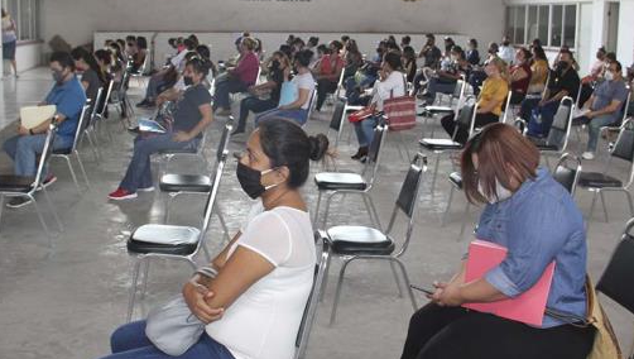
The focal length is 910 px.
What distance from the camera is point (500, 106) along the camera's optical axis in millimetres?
8950

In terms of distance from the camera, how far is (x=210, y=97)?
7.23 m

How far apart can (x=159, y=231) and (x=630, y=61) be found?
14485mm

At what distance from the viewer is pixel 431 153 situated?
31.9ft

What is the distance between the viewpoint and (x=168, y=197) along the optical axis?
5797 mm

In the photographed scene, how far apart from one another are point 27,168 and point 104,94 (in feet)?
11.0

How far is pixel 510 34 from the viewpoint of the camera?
24.5m

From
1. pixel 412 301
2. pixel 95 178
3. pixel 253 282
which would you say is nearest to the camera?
pixel 253 282

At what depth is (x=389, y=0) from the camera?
24.0 m

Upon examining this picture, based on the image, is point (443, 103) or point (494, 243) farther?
point (443, 103)

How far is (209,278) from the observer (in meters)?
2.57

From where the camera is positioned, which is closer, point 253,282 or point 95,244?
point 253,282

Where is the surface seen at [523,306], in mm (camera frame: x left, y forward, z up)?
(-600, 2629, -369)

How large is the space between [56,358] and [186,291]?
1540mm

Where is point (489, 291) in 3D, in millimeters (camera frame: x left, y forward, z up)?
(-504, 2645, -327)

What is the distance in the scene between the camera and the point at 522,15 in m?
23.6

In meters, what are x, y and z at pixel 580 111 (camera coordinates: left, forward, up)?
(-3.46, 11.92, 0.89)

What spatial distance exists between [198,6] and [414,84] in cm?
1061

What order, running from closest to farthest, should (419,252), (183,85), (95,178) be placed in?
1. (419,252)
2. (95,178)
3. (183,85)

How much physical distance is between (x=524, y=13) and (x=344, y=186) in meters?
19.1

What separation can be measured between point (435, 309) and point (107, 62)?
9.99m

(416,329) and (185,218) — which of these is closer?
(416,329)

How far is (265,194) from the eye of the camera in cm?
259
